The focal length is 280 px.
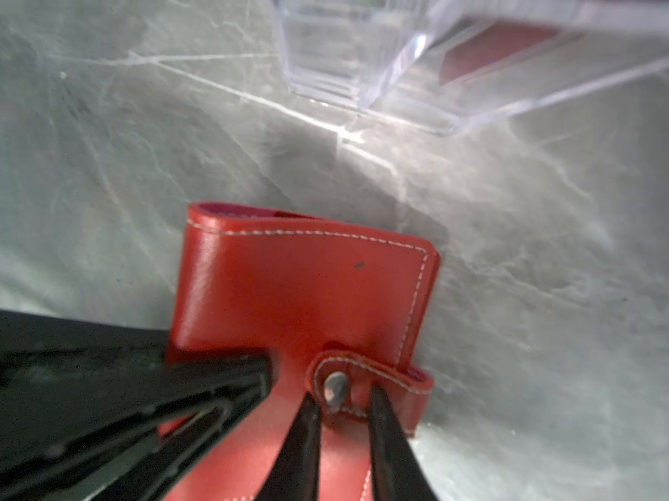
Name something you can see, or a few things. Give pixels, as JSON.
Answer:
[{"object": "clear acrylic stand", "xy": [358, 65]}]

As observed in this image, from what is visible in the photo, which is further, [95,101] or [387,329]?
[95,101]

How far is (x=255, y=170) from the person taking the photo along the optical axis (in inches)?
4.21

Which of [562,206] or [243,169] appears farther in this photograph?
[243,169]

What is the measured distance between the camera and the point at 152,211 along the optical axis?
0.12 meters

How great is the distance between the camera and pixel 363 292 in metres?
0.09

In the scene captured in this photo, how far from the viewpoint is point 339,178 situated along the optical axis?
10.1 cm

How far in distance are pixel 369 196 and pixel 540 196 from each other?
54 millimetres

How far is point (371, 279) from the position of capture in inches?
3.40

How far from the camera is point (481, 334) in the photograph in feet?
0.32

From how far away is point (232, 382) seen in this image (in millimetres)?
78

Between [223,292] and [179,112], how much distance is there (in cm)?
7.6

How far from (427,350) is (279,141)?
8.9 centimetres

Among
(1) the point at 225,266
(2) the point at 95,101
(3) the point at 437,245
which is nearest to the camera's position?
(1) the point at 225,266

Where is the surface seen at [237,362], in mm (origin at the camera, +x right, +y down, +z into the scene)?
(-27, 29, 80)

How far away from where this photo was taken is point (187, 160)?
0.370 feet

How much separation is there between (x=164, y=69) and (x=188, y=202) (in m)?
0.05

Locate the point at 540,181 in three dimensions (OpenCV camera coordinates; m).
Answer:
(0.065, -0.020, 0.087)
